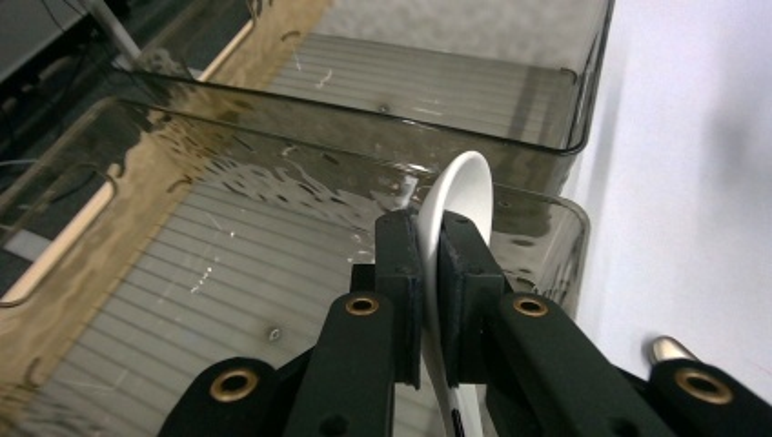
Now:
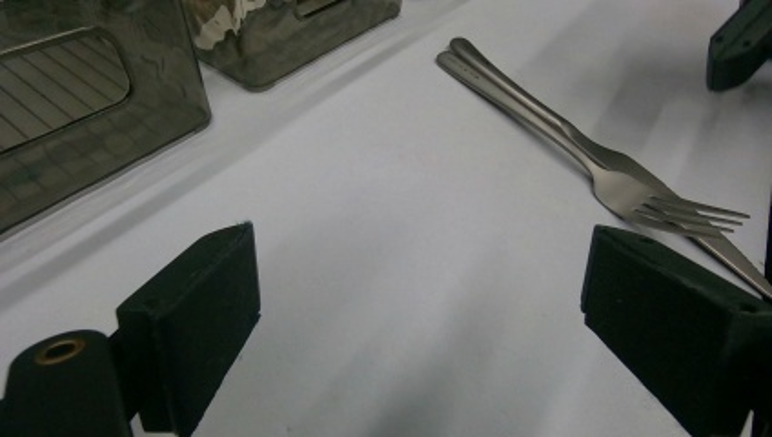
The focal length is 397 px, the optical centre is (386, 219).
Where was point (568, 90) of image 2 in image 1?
out of view
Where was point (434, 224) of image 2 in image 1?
out of view
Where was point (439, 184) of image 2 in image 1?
out of view
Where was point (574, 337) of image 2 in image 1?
out of view
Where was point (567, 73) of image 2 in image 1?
out of view
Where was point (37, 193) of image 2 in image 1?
out of view
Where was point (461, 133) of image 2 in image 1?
out of view
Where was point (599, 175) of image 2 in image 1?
out of view
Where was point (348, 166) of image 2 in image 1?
out of view
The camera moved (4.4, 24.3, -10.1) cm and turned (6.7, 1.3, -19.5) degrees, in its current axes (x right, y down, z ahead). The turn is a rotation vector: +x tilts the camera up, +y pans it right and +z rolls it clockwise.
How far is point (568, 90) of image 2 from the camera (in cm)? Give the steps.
In image 1: out of view, so can't triangulate
Estimated depth ≈ 26.3 cm
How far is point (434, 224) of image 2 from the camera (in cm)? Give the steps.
In image 1: out of view, so can't triangulate
Estimated depth ≈ 18.1 cm
